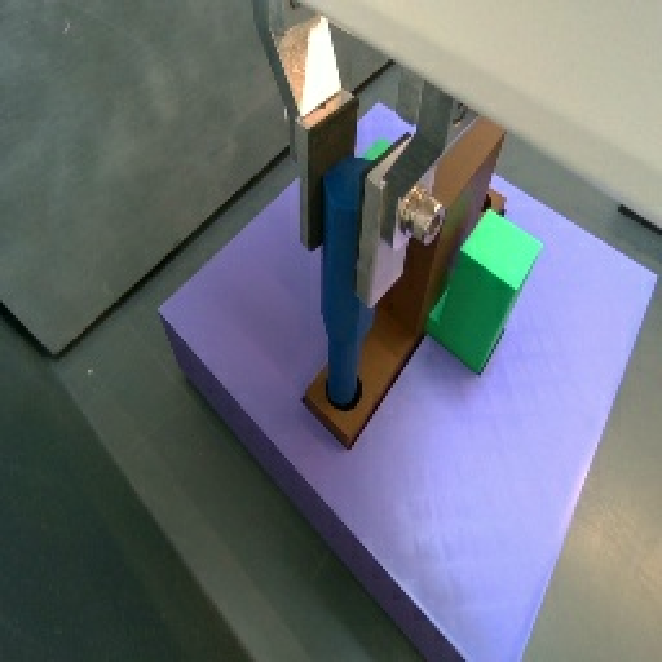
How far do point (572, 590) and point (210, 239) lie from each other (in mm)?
319

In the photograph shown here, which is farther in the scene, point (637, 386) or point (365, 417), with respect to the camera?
point (637, 386)

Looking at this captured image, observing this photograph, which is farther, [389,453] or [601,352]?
[601,352]

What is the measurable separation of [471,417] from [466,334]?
3.3 cm

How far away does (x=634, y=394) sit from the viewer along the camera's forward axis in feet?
0.934

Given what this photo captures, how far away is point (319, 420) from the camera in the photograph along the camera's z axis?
0.215 meters

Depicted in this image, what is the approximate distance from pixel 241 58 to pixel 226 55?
0.015 meters

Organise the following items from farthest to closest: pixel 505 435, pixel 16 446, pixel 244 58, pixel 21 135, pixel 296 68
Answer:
1. pixel 244 58
2. pixel 21 135
3. pixel 505 435
4. pixel 16 446
5. pixel 296 68

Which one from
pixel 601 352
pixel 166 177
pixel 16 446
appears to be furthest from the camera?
pixel 166 177

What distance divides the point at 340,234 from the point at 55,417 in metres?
0.202

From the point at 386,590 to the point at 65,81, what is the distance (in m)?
0.331

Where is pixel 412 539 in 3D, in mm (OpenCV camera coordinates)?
(42, 72, 188)

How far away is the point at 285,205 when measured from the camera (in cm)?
29.0

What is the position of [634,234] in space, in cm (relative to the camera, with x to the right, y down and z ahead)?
(27.9, -6.7, 35.8)

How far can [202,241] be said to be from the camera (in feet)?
1.147

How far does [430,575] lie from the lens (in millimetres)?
182

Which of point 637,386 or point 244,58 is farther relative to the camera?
point 244,58

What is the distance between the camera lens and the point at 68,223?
293 millimetres

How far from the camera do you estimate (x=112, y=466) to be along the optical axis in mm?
253

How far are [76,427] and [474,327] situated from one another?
24.2 centimetres

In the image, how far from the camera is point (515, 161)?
0.404m

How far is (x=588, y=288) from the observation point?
0.845 feet

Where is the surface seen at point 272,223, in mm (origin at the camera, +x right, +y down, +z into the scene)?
(-35, -57, 281)
